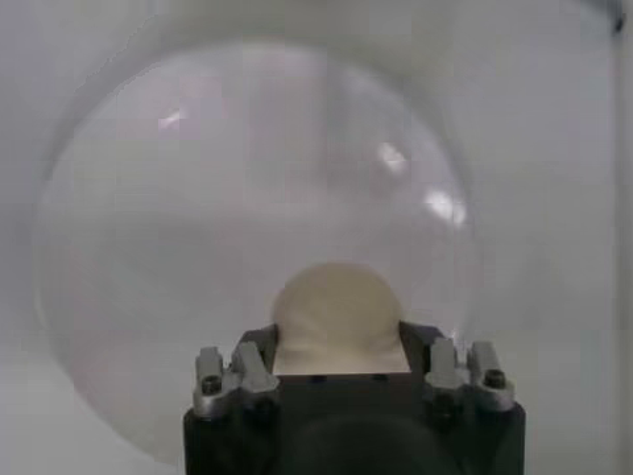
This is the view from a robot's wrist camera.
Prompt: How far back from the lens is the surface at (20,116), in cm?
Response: approx. 31.7cm

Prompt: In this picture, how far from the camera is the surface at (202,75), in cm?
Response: approx. 32.4cm

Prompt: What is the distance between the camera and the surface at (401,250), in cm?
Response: approx. 35.3cm

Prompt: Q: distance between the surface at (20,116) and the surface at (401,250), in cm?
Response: approx. 29.8cm

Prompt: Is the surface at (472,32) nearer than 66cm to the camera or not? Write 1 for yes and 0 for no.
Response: 1

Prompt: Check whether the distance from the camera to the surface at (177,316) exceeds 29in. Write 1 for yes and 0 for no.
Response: 0

